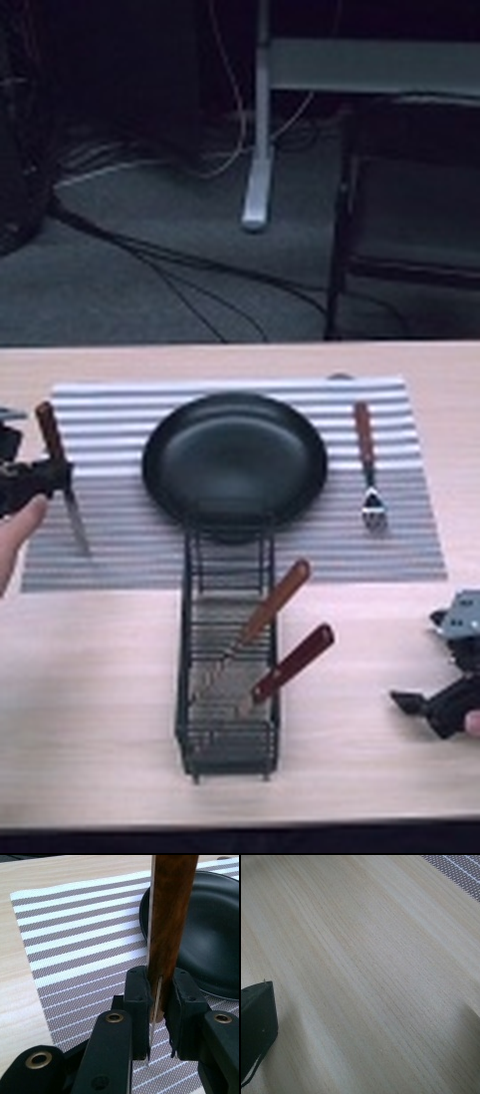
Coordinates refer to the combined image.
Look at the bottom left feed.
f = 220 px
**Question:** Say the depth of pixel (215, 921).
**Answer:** Its depth is about 29 centimeters.

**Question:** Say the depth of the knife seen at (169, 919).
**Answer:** Its depth is about 7 centimeters.

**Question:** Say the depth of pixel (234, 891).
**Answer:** Its depth is about 31 centimeters.

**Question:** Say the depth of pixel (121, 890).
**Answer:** Its depth is about 32 centimeters.

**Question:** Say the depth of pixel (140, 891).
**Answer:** Its depth is about 32 centimeters.

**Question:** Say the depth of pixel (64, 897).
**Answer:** Its depth is about 30 centimeters.

